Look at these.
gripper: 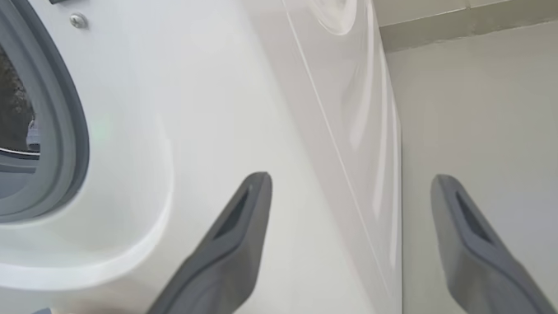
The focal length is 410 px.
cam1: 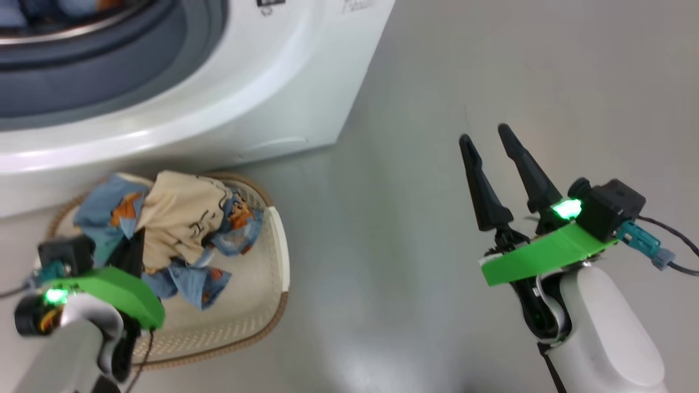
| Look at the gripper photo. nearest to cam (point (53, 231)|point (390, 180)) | point (53, 231) |
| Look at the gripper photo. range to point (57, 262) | 37.0 cm |
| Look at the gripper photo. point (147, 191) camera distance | 26.8 cm |
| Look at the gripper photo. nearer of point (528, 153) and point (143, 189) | point (143, 189) |
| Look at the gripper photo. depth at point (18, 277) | 38.8 cm |
